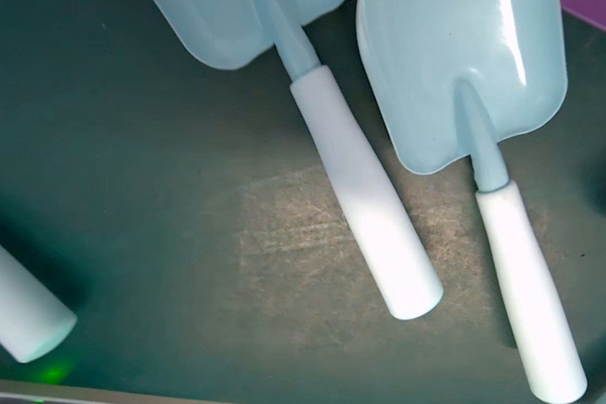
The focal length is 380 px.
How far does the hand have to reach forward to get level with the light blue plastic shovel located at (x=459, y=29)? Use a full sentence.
The along-axis distance from the fingertips to the light blue plastic shovel located at (x=459, y=29) works out to 8.8 centimeters.

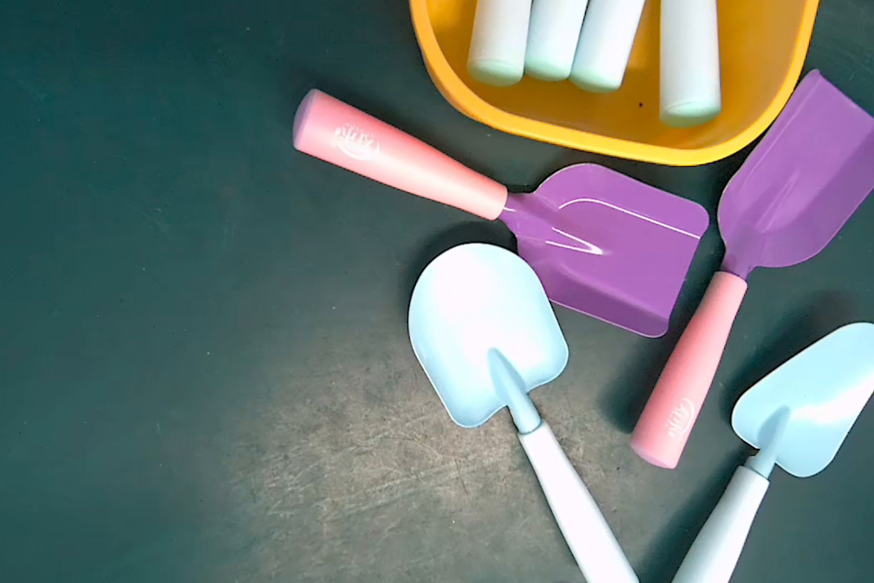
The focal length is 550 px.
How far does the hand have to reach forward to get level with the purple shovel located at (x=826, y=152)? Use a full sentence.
The along-axis distance from the fingertips to the purple shovel located at (x=826, y=152) works out to 22.4 centimeters.

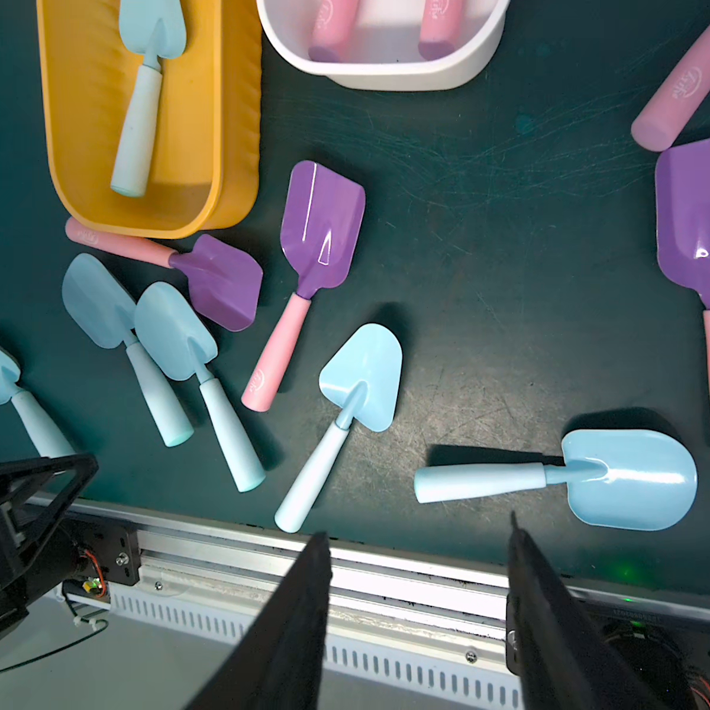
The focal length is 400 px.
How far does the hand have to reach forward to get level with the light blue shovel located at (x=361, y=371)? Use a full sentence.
The along-axis distance from the fingertips to the light blue shovel located at (x=361, y=371) works out to 22.4 centimeters.

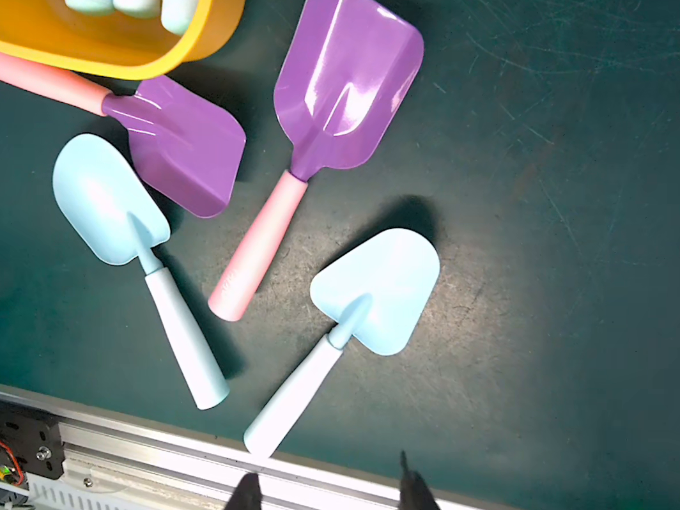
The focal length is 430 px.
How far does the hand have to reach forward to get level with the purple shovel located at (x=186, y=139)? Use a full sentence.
The along-axis distance from the fingertips to the purple shovel located at (x=186, y=139) works out to 21.1 centimeters.

